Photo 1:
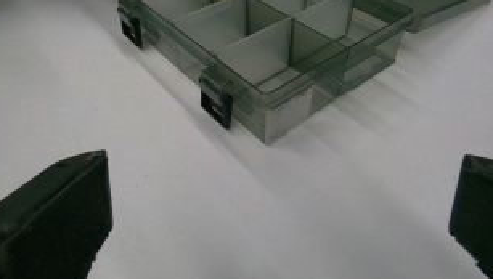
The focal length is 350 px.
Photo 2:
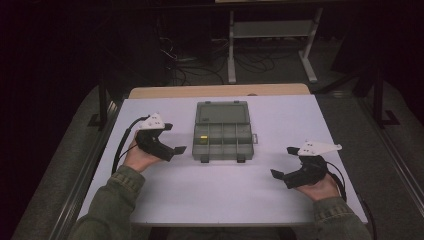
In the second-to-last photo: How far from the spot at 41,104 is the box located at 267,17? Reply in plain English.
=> Around 17.2 centimetres, point to point.
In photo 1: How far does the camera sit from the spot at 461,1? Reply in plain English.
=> Around 28.4 centimetres.
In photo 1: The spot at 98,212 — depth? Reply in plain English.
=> 8.3 centimetres or so.
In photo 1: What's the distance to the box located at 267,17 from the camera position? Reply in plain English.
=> Approximately 24.5 centimetres.
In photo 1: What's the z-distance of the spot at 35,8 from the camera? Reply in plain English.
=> Around 34.5 centimetres.
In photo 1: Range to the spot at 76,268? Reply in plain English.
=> It's roughly 7.5 centimetres from the lens.
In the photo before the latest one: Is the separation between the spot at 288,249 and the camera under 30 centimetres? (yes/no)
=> Yes.
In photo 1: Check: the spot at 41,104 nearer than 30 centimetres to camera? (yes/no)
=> Yes.
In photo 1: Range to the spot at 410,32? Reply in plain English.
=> I'd estimate 25.7 centimetres.
